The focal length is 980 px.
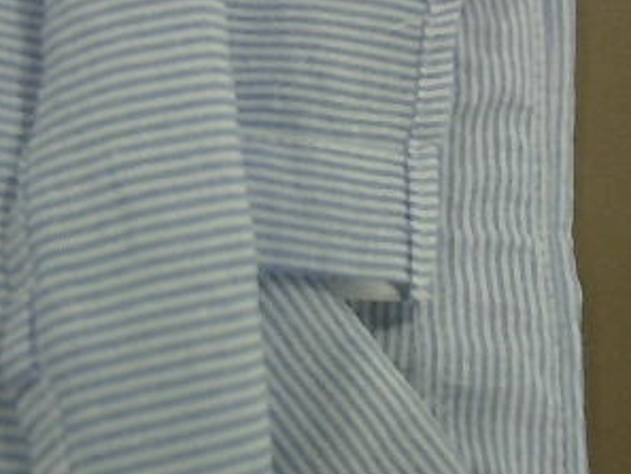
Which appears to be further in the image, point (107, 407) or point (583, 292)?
point (583, 292)

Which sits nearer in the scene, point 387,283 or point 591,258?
point 387,283

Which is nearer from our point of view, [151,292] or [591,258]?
[151,292]

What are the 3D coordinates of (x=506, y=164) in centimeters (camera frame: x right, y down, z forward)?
(4.0, -1.5, 20.4)

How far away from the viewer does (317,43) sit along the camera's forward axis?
189 mm

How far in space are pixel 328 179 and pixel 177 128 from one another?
3.7 centimetres

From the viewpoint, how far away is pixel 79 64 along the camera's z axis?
0.17 m

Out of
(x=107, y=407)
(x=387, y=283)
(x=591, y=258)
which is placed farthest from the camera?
(x=591, y=258)

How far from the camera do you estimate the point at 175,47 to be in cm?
16.4

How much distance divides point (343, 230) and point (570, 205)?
5.3cm

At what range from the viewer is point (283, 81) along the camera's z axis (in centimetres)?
18.6

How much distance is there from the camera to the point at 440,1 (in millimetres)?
199

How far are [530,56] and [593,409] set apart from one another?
0.244ft

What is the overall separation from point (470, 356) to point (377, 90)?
55 millimetres

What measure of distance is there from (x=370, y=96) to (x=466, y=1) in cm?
3.3

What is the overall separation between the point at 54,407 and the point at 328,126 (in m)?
0.07

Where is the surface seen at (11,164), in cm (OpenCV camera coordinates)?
(-5.2, -1.2, 16.7)

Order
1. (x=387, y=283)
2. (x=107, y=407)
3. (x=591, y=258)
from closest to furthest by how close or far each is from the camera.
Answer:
(x=107, y=407) < (x=387, y=283) < (x=591, y=258)

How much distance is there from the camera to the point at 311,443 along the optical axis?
0.18 metres

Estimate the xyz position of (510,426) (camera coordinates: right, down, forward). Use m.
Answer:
(0.038, 0.037, 0.193)

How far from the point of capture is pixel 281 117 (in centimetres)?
18.5

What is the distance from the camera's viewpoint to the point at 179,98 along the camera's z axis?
163 mm

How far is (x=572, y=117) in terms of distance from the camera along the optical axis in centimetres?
21.2
